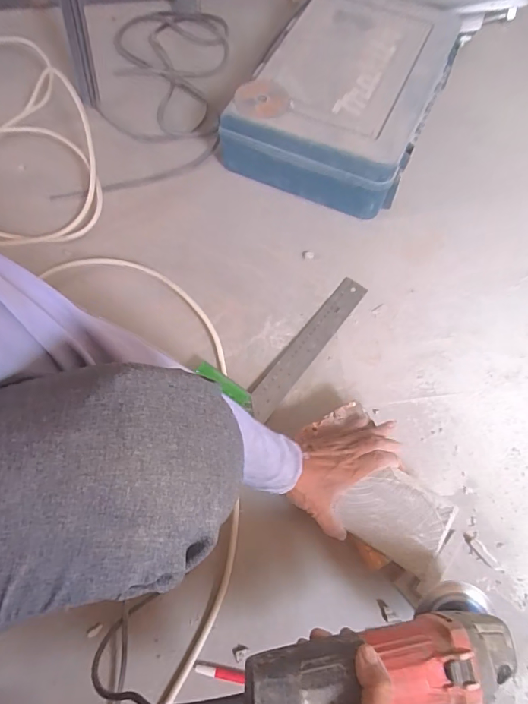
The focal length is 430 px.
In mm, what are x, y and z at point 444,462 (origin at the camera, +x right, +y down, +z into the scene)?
(249, 155, 584)

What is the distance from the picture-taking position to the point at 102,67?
35.38 inches

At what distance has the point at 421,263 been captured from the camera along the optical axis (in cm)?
74.0

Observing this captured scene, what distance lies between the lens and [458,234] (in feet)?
2.511

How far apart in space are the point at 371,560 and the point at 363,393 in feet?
0.755

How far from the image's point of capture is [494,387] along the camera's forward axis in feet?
2.086

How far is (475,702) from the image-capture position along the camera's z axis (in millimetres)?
324

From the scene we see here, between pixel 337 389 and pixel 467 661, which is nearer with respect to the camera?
pixel 467 661

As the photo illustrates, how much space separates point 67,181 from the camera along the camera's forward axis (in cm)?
77.8

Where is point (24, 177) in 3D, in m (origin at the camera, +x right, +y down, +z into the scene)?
(-0.429, -0.308, 0.784)

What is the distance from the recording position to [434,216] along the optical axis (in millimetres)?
778

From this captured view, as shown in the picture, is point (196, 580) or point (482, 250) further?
point (482, 250)

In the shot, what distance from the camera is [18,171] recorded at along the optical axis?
30.77 inches

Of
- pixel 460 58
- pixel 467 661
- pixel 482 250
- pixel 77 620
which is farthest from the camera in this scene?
pixel 460 58

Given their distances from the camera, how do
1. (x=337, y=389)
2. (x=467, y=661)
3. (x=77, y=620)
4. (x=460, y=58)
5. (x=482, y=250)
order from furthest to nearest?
(x=460, y=58) > (x=482, y=250) > (x=337, y=389) > (x=77, y=620) > (x=467, y=661)

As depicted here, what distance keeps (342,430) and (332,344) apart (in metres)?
0.166

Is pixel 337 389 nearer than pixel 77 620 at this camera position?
No

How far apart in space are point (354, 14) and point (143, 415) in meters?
0.923

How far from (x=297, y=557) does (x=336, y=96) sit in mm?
714

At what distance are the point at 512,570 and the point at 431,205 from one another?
0.594 metres

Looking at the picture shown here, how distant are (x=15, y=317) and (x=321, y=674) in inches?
13.46

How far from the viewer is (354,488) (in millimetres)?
508

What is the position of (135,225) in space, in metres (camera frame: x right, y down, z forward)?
(-0.218, -0.209, 0.738)
